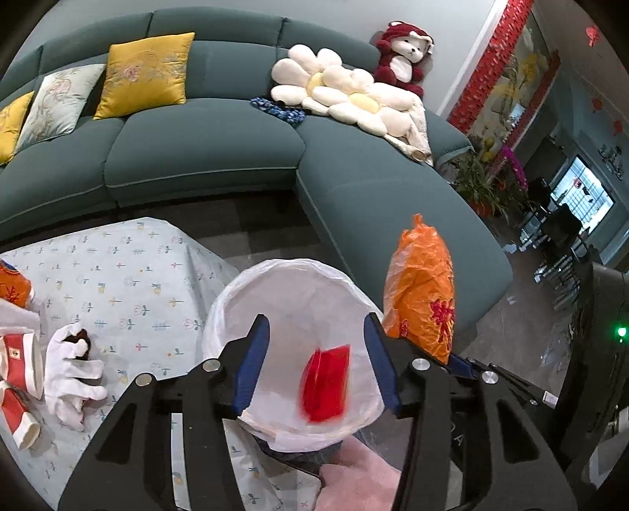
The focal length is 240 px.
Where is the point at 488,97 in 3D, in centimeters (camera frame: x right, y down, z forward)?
(134.9, -122.8, 121.3)

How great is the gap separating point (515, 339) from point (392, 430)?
1204mm

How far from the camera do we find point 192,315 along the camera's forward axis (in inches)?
11.14

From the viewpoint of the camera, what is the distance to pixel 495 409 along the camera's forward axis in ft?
0.165

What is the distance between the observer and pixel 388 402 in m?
0.076

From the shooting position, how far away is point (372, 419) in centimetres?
24.2

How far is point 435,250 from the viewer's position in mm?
160

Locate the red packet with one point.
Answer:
[325,383]

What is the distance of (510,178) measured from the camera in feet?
6.374

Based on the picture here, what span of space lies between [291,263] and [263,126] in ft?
2.165

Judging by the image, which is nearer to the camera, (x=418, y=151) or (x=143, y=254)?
(x=143, y=254)

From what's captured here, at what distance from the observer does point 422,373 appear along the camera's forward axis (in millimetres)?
72

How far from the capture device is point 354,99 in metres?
1.064

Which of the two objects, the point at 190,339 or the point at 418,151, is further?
the point at 418,151

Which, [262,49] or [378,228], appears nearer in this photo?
[378,228]

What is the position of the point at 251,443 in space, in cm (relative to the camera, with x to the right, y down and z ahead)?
(-7.7, 22.5, 21.7)

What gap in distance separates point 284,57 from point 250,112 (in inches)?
20.27

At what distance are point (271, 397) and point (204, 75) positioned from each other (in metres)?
1.250

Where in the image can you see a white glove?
[73,375]

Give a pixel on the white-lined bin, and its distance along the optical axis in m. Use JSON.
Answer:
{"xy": [293, 275], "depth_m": 0.364}

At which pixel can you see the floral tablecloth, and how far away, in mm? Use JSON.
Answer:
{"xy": [118, 271], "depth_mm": 275}
